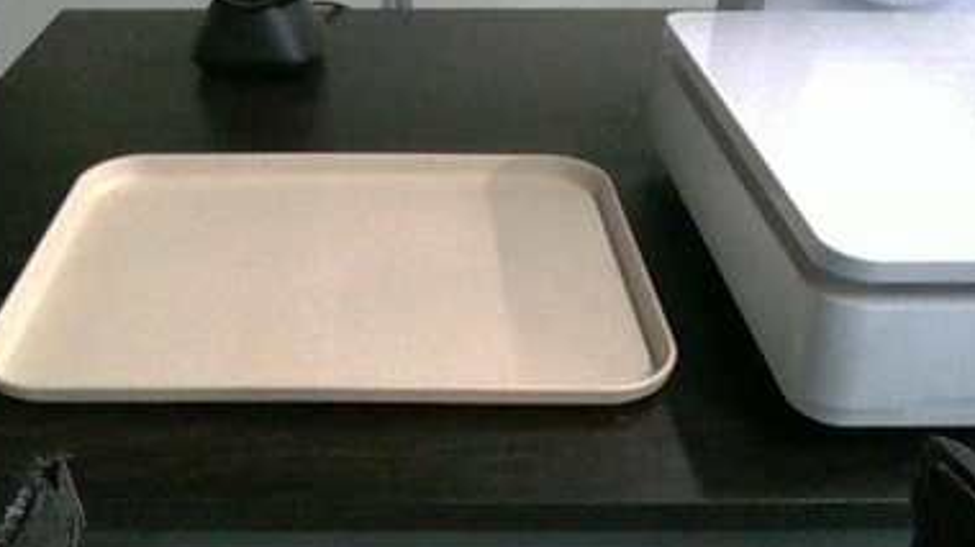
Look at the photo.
Operator: Does the beige tray located at <188, 276> lie on the left-hand or right-hand side of the gripper?
Robot: left
Operator: After going 60 centimeters forward, am I still short of the beige tray located at <188, 276>? Reply YES or NO.
Robot: NO
